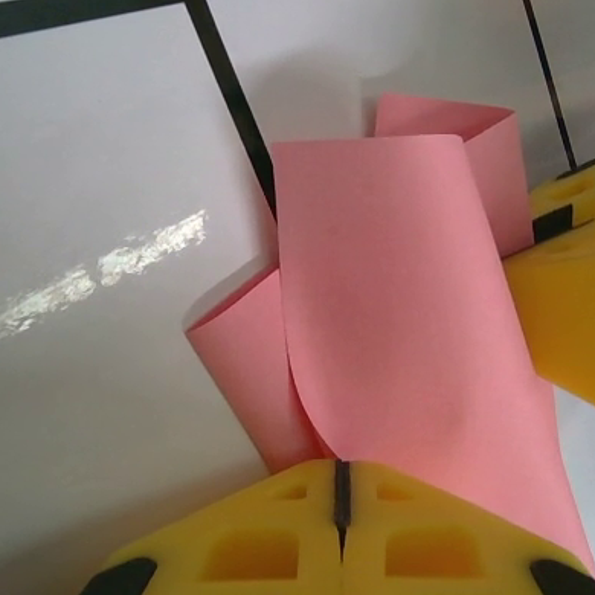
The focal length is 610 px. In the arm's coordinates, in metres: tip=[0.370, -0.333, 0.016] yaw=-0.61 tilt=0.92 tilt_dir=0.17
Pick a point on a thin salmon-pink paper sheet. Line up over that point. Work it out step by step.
Thin salmon-pink paper sheet: pixel (376, 348)
Going straight down, the gripper lands at: (316, 485)
Gap right in the picture ≈ 0.004 m
Gap up in the picture ≈ 0.022 m
Picture right, in the arm's axes = (cos(yaw), sin(yaw)) = (cos(-0.61), sin(-0.61)) = (0.820, -0.573)
Picture up, in the arm's axes = (-sin(yaw), cos(yaw)) = (0.573, 0.820)
Move = gap right * picture right + gap up * picture up = 0.004 * (0.820, -0.573) + 0.022 * (0.573, 0.820) = (0.016, 0.016) m
Target = tip + move = (0.370, -0.333) + (0.016, 0.016) = (0.386, -0.317) m
Length of the move = sqrt(0.016^2 + 0.016^2) = 0.023 m
Lined up already (within 0.02 m)? 0.023 >= 0.02, so no
